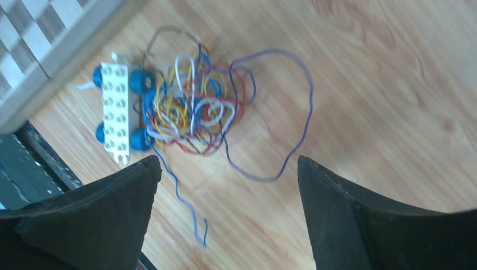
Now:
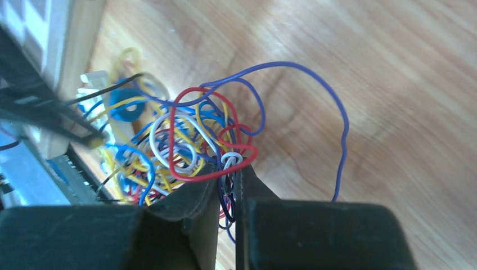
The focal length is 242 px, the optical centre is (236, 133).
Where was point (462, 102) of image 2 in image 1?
[343, 92]
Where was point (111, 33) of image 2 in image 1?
[137, 29]
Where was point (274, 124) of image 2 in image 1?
[257, 101]
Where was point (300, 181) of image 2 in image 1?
[268, 136]
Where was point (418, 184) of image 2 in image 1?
[326, 131]
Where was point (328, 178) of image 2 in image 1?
[284, 132]
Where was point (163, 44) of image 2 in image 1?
[187, 44]
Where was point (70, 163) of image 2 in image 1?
[19, 142]
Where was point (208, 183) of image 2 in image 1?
on the gripper
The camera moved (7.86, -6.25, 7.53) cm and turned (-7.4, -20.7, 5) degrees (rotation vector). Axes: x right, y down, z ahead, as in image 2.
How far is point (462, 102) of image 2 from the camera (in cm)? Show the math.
In image 1: (343, 92)
Lens distortion: small
With the camera's turn undone = (343, 92) rotated by (7.4, 20.7, -5) degrees = (475, 25)
Shift in y = 25 - 102 = -77 px
Pixels from centre = 25 - 133 = -108 px
Depth = (focal length * move down - pixels from centre * move ahead) / shift = (242 * (-6.25) - (-108) * 7.53) / (-77) = (-1512.5 - (-813.24)) / (-77) = -699.26 / (-77) = 9.1 cm
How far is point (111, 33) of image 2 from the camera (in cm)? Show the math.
In image 1: (137, 29)
Lens distortion: small
With the camera's turn undone = (137, 29) rotated by (7.4, 20.7, -5) degrees = (217, 6)
Shift in x = 217 - 111 = 106 px
Pixels from centre = 217 - 236 = -19 px
Depth = (focal length * move right - pixels from centre * move ahead) / shift = (242 * 7.86 - (-19) * 7.53) / 106 = (1902.12 - (-143.07)) / 106 = 2045.19 / 106 = 19.3 cm
